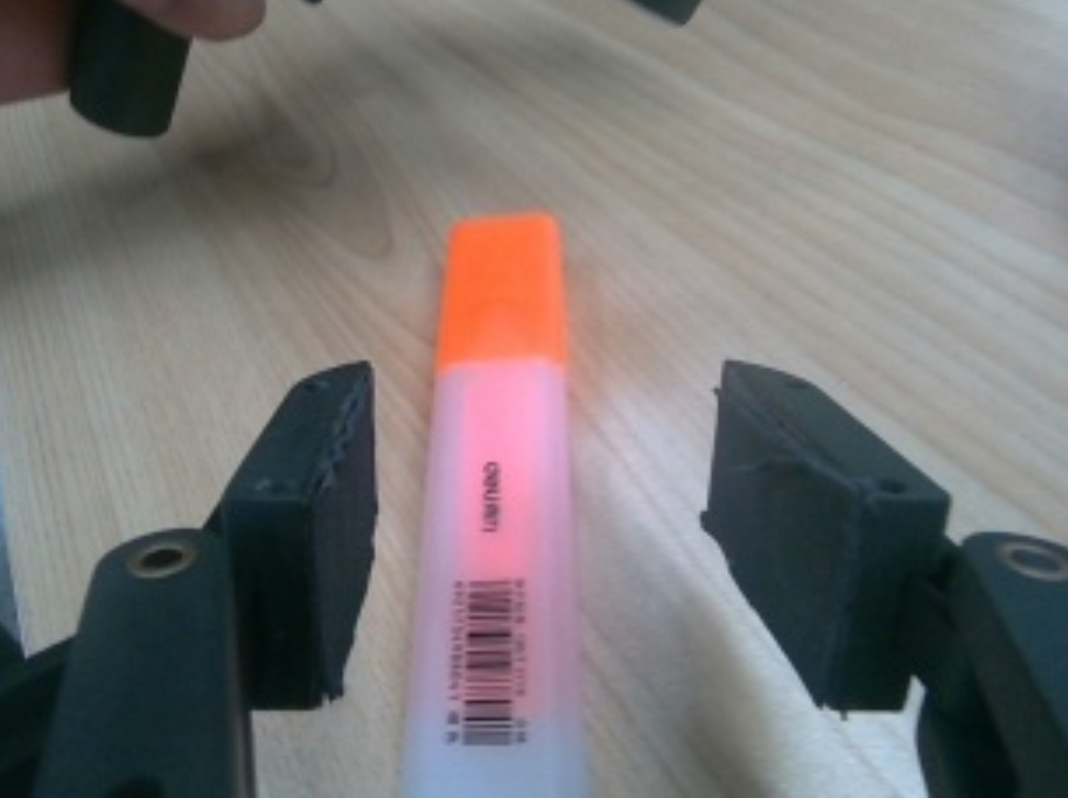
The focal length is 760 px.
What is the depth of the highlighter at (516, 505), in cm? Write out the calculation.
Real size ≈ 2.3 cm
Endpoints: (425, 505), (569, 505)
Size in the image = 569 - 425 = 144 px
Depth = focal length · real size / size in the image = 760 · 2.3 / 144 = 12.1 cm
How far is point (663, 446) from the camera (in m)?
0.140
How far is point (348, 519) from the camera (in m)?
0.084
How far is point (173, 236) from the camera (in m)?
0.205
